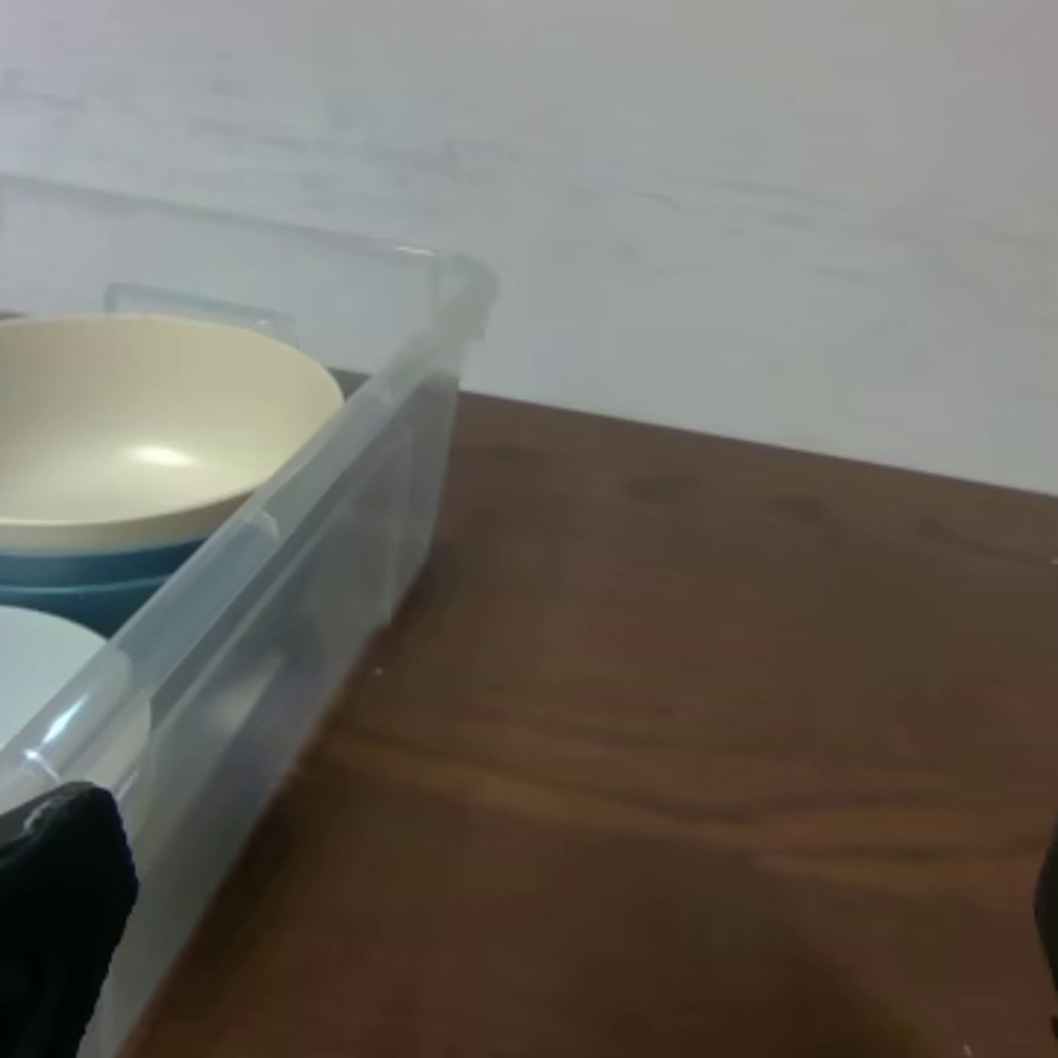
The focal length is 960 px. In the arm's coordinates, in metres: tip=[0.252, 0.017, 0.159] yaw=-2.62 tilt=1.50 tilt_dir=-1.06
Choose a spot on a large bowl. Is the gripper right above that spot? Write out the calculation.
Large bowl: pixel (80, 442)
Spot straight below the gripper: below the picture
Offset right in the picture ~ -0.197 m
Offset up in the picture ~ 0.295 m
Picture right, in the arm's axes = (cos(yaw), sin(yaw)) = (cos(-2.62), sin(-2.62)) = (-0.867, -0.498)
Picture up, in the arm's axes = (-sin(yaw), cos(yaw)) = (0.498, -0.867)
Move = offset right * picture right + offset up * picture up = -0.197 * (-0.867, -0.498) + 0.295 * (0.498, -0.867) = (0.318, -0.158) m
Goal = tip + move = (0.252, 0.017) + (0.318, -0.158) = (0.570, -0.141) m
Distance to move = sqrt(0.318**2 + (-0.158)**2) = 0.355 m
Lined up (within 0.02 m)? 0.355 >= 0.02, so no
